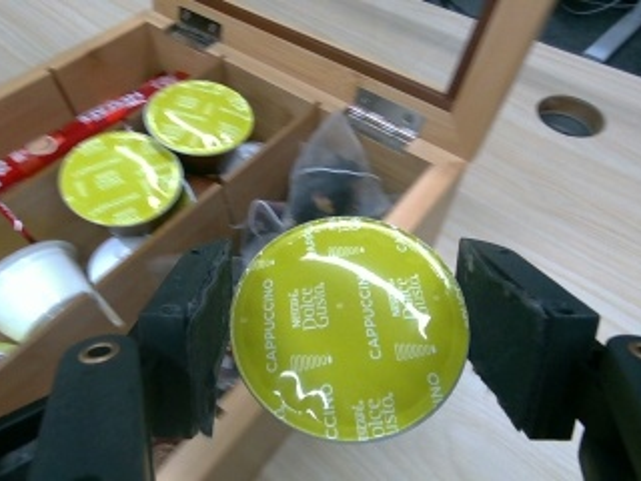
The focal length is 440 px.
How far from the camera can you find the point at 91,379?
58 millimetres

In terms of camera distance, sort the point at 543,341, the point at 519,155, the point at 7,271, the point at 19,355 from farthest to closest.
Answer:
the point at 519,155, the point at 7,271, the point at 19,355, the point at 543,341

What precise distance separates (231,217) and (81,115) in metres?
0.138

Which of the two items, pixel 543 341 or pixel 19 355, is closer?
pixel 543 341

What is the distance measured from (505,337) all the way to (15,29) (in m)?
0.506

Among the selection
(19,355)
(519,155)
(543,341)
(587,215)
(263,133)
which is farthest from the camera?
(519,155)

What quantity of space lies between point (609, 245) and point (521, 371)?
241mm

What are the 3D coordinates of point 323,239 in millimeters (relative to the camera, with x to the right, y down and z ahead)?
(1, 0, 89)

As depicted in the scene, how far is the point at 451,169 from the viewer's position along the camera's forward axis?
0.199 meters

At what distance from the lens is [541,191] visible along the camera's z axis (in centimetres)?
29.2

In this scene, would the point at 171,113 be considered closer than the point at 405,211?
No

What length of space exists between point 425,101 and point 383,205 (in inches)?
2.08

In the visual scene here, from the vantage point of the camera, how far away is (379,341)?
0.080 m

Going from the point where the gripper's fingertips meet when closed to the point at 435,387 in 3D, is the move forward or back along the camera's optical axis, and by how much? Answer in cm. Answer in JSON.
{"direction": "back", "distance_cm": 3.4}

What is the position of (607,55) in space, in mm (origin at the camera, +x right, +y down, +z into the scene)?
(941, -608, 1448)

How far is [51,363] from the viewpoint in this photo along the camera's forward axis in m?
0.160

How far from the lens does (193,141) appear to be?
0.688 feet

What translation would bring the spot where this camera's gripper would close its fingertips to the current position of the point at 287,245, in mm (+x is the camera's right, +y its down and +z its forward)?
(-12, -5, -24)

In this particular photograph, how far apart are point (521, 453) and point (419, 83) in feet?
0.584

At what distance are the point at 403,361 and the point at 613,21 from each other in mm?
2029

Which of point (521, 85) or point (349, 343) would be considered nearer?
point (349, 343)

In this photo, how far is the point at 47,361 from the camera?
15.8 cm

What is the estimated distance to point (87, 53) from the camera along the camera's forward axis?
250 mm

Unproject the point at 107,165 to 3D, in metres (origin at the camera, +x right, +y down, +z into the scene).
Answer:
(-0.100, -0.035, 0.199)

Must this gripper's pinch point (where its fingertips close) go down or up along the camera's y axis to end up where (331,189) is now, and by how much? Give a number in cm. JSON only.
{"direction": "up", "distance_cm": 3.0}

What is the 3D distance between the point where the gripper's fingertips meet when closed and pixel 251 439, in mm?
75

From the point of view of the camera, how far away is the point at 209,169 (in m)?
0.221
